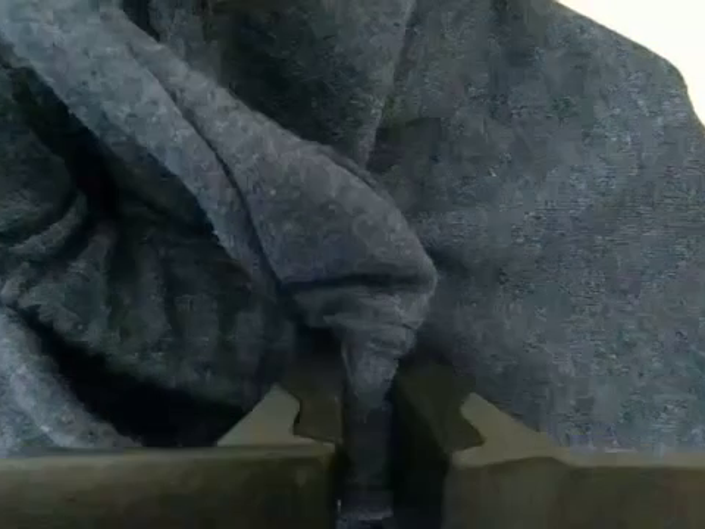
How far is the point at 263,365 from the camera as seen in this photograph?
0.10 meters

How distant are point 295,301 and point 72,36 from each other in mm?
67

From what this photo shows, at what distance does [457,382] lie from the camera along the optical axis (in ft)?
0.26

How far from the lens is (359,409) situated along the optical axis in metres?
0.09

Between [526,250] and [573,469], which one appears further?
[526,250]

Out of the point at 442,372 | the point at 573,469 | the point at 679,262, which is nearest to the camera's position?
the point at 573,469

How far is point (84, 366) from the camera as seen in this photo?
0.09 m

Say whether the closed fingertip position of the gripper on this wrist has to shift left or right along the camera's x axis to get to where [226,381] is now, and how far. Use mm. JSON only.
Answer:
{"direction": "left", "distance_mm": 27}

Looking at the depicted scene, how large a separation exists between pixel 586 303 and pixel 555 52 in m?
0.06

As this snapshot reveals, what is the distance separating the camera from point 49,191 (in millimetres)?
94

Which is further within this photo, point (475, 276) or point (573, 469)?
point (475, 276)

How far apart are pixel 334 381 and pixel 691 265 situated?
0.09 metres

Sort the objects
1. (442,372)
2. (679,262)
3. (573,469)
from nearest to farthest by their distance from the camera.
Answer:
1. (573,469)
2. (442,372)
3. (679,262)

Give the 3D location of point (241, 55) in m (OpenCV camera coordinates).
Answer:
(-0.024, -0.046, 0.103)

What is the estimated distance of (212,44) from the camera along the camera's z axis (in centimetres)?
10.1

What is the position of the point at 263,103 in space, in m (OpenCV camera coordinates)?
(-0.020, -0.036, 0.106)

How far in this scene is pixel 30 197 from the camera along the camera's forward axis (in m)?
0.09

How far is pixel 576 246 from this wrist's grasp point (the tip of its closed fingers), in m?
0.05

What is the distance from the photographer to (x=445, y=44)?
0.359 ft

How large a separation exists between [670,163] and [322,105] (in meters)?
0.08

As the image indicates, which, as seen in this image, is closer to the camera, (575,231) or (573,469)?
(573,469)

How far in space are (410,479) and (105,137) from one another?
3.38 inches

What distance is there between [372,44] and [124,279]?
7.2 centimetres

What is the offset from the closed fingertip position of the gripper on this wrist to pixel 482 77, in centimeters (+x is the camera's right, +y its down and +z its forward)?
(2.8, -6.2, 0.2)

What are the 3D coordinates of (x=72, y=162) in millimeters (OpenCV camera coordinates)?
(-60, -22, 98)

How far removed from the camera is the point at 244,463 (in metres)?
0.04
